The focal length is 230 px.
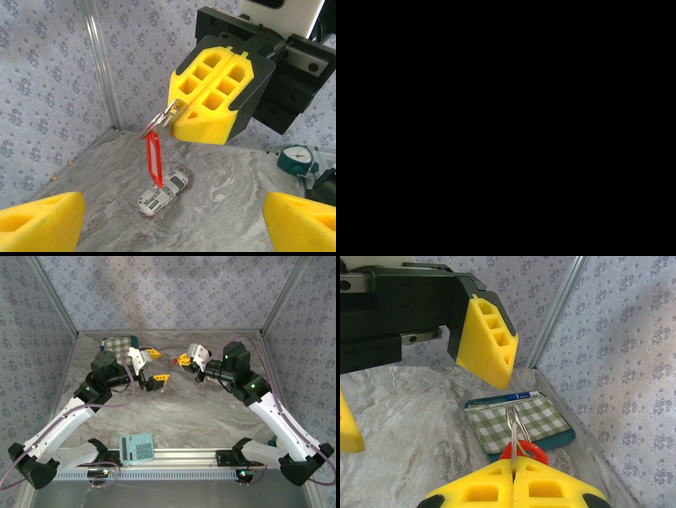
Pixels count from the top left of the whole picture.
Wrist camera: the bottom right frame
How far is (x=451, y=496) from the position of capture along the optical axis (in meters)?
0.063

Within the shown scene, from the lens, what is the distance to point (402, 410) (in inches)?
22.79

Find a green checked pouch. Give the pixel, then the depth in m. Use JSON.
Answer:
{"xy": [544, 418], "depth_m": 0.708}

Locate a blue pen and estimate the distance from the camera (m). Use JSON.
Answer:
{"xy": [518, 396], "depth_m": 0.743}

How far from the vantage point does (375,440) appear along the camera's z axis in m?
0.493

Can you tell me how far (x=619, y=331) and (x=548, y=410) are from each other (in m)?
0.322

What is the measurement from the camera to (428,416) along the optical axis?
0.591 metres

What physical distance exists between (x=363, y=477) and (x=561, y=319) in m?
0.776

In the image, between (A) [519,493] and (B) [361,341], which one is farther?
(B) [361,341]

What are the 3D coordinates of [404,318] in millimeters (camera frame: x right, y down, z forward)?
(-71, -44, 155)

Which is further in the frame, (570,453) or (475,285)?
(570,453)

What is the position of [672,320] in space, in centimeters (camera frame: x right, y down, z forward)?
(39.2, -14.6, 52.5)

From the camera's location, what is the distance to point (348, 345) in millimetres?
141

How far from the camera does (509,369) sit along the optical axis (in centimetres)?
14.5

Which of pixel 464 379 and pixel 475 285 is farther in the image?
pixel 464 379

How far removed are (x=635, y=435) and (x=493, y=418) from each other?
39.3cm

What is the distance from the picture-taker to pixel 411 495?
1.408 ft

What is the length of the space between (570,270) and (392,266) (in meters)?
0.755

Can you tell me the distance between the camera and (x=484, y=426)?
2.003 ft
